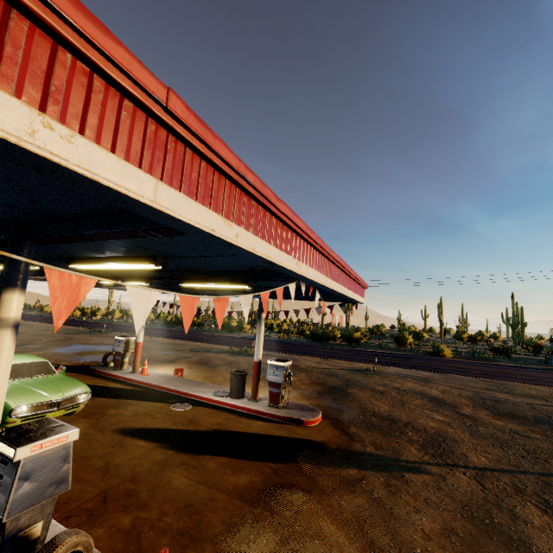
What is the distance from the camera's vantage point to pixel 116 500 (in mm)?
4711

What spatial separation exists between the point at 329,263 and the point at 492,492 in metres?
5.74

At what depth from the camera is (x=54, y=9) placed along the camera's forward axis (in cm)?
127

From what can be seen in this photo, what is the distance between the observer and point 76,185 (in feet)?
5.25

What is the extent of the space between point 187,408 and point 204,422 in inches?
54.0

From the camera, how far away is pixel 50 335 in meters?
24.7

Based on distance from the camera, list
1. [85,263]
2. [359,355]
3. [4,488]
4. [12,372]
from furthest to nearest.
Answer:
1. [359,355]
2. [12,372]
3. [85,263]
4. [4,488]

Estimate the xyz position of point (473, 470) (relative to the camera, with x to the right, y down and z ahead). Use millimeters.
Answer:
(4611, 4530, 6457)

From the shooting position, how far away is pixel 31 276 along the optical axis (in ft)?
39.7

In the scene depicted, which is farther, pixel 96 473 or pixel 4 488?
pixel 96 473

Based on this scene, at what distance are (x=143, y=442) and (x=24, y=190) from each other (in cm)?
647

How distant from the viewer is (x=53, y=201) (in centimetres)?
279

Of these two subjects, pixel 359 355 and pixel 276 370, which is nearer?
pixel 276 370

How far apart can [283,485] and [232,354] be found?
47.5ft

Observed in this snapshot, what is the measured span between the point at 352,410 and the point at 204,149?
34.0ft

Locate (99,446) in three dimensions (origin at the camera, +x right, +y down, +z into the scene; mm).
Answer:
(-4109, 3948, 6430)

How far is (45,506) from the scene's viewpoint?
3.24 meters

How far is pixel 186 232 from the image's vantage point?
7.95 ft

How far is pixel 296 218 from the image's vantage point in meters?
4.03

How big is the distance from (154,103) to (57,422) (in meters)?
4.09

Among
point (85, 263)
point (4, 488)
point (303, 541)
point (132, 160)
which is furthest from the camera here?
point (85, 263)

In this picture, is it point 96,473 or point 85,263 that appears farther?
point 85,263

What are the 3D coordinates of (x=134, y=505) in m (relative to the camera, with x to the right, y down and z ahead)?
(-2.38, 3.84, 4.62)
